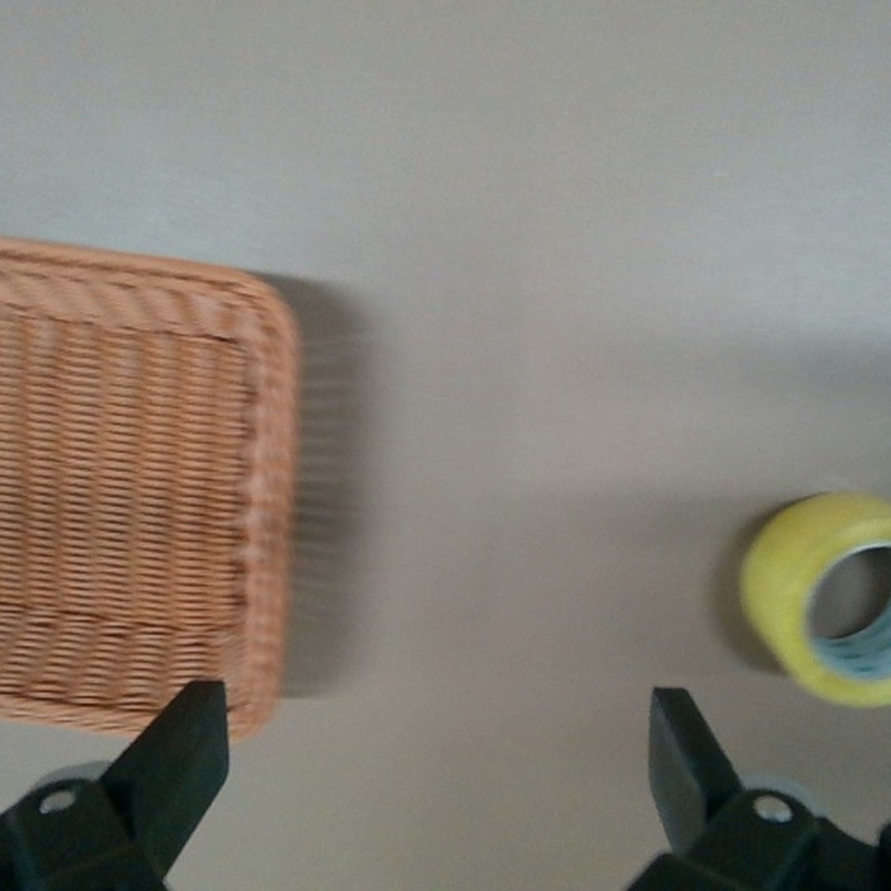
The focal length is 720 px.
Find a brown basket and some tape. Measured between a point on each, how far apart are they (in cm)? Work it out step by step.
Brown basket: pixel (93, 418), depth ~ 39.8 cm
Tape: pixel (884, 663), depth ~ 40.4 cm
Offset across the image ~ 46.5 cm
Depth offset = 40.4 - 39.8 = 0.6 cm
Straight-line distance = sqrt(offset across the image**2 + depth offset**2) = sqrt(46.5**2 + 0.6**2) = 46.5 cm
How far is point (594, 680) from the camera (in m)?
0.44
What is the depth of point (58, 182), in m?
0.38
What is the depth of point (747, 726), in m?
0.45
